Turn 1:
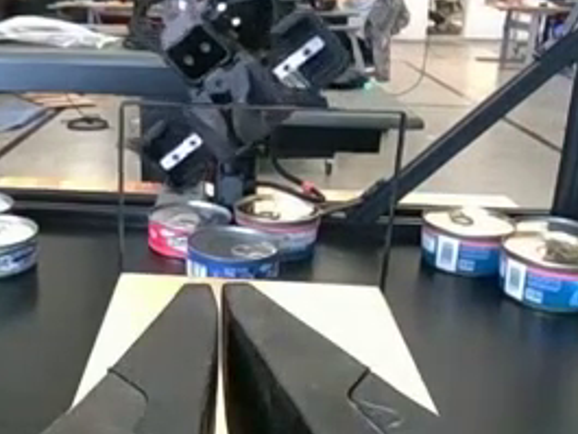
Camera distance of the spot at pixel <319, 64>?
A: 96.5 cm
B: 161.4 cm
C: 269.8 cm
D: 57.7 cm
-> D
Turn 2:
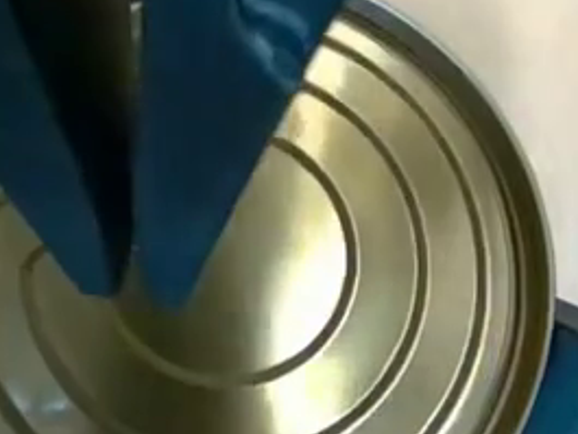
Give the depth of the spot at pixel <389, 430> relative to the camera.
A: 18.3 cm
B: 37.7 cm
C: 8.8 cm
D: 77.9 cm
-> C
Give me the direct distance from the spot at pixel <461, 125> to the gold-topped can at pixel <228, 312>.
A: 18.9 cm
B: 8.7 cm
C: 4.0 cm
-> C
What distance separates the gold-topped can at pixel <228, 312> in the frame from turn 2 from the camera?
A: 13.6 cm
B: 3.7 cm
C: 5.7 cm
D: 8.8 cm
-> D
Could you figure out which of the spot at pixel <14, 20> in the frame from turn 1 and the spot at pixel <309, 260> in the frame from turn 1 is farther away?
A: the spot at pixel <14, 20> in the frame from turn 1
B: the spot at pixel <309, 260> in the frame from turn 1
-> A
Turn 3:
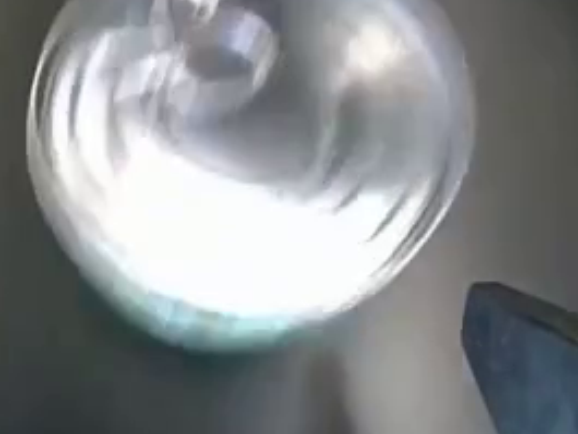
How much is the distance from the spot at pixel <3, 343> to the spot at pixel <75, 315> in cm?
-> 1.7 cm
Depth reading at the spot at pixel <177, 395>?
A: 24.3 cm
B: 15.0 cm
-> B
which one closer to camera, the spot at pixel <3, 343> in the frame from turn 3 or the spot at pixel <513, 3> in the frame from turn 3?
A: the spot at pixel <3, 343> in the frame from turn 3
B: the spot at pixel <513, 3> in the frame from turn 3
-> A
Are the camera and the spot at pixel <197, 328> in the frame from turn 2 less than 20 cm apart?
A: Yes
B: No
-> A
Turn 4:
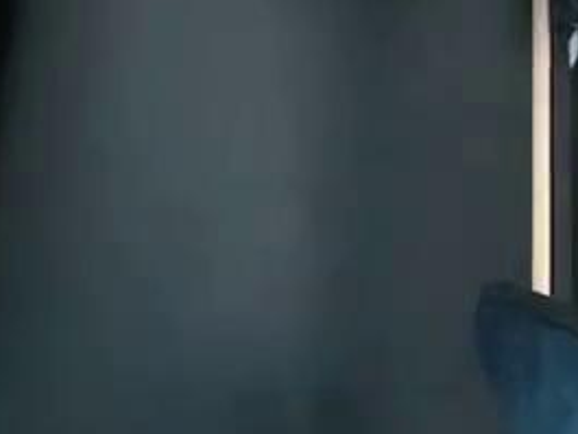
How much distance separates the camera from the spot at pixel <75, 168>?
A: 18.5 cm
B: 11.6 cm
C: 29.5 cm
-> C
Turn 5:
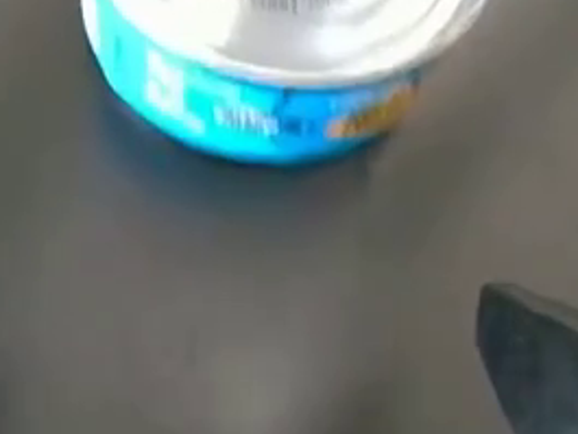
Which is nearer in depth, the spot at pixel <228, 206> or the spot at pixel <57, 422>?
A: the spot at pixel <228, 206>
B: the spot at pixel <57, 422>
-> B
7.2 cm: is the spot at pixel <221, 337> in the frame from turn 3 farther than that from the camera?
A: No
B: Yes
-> B
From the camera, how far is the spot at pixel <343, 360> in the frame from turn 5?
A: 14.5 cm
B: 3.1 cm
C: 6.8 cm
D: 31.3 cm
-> A
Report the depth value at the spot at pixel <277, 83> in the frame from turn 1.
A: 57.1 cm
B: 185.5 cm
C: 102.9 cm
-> A
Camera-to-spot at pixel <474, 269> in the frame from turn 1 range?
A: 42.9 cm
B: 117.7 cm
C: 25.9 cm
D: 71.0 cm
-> D
